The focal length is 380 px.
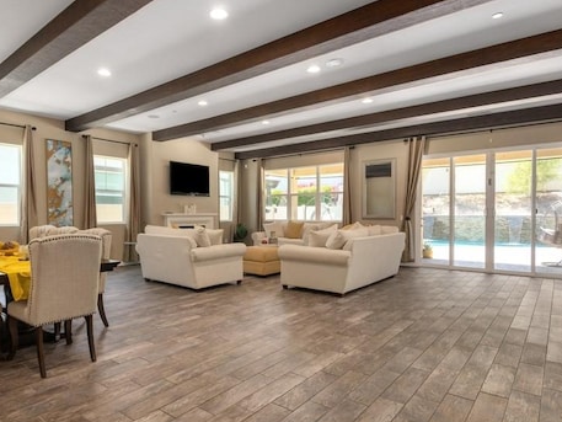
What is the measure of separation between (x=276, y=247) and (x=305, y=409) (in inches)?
192

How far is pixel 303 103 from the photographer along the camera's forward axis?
18.5 ft

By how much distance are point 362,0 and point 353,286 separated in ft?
11.4

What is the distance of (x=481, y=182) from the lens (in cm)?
759

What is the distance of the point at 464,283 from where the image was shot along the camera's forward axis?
20.6 ft

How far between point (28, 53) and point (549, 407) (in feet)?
16.0

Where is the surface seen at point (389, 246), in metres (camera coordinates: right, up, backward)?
(1.69, -0.58, -6.25)

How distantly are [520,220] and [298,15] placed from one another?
5.92 meters

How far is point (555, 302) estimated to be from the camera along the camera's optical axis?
5.09 meters

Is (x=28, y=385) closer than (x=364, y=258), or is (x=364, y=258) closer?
(x=28, y=385)

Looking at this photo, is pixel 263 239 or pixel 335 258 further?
pixel 263 239

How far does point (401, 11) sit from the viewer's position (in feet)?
9.92

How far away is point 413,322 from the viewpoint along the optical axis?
3972mm

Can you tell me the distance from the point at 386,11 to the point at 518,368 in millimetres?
2809

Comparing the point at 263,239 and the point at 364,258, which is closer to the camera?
the point at 364,258

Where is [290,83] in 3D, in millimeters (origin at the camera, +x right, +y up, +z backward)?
(110, 1716, -5205)

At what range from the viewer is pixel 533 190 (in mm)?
7111

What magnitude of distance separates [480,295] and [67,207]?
6.81 m

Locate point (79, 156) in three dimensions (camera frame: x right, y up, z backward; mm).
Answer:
(-3857, 1035, -6860)

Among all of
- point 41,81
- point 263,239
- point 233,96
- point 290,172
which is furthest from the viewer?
point 290,172

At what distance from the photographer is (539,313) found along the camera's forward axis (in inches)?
178

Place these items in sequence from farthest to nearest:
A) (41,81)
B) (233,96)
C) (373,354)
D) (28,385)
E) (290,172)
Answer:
(290,172)
(233,96)
(41,81)
(373,354)
(28,385)

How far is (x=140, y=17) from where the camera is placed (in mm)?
3228
